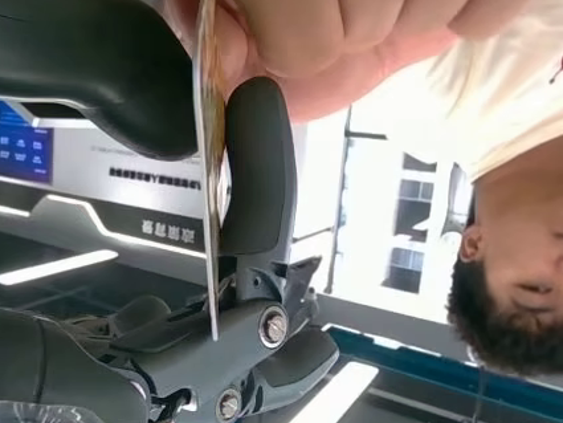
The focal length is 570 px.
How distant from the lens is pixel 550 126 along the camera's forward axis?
718mm

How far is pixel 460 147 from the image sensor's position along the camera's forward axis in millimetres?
740

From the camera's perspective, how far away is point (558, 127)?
0.722 m

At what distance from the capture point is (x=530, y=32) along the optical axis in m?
0.637

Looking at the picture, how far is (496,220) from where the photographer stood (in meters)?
0.766

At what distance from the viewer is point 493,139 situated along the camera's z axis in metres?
0.720

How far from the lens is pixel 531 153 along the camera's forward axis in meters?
0.748

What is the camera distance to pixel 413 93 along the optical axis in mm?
676

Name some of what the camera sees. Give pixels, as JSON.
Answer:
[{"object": "thin card", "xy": [204, 110]}]
